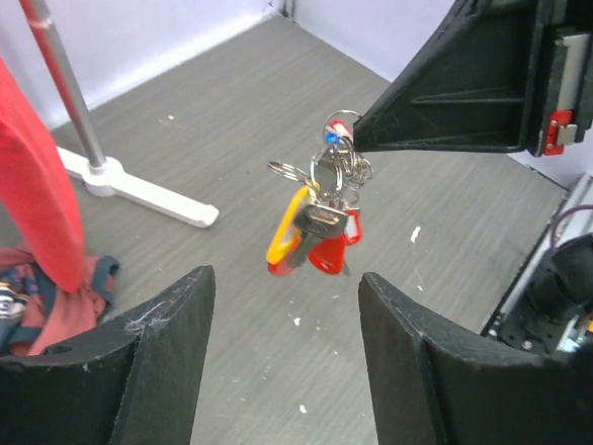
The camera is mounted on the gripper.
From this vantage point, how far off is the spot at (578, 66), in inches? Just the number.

6.0

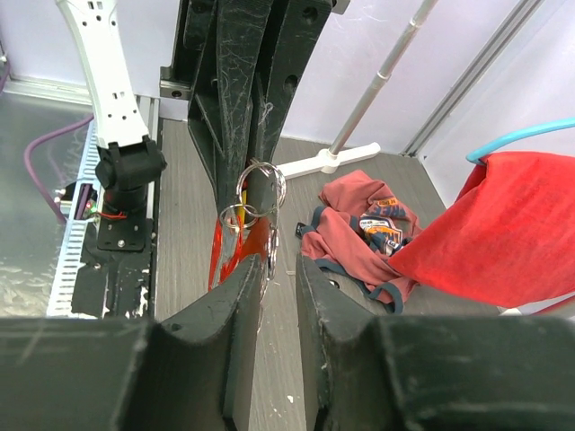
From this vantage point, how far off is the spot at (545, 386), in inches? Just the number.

1.2

